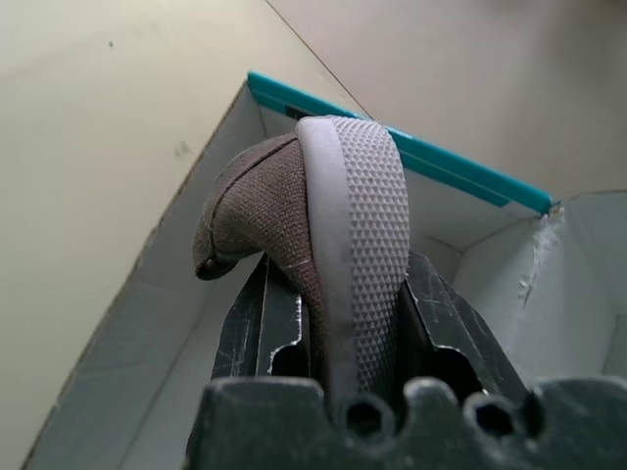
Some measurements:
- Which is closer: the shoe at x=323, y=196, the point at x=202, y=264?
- The shoe at x=323, y=196 is closer.
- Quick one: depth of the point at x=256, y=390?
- Depth: 5.8 cm.
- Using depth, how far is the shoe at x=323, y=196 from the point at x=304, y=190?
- Around 0.4 cm.
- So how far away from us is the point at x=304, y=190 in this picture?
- It's 6.9 cm away.
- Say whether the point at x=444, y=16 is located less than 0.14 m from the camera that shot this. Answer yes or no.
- No
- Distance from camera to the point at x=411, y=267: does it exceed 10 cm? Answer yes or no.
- No
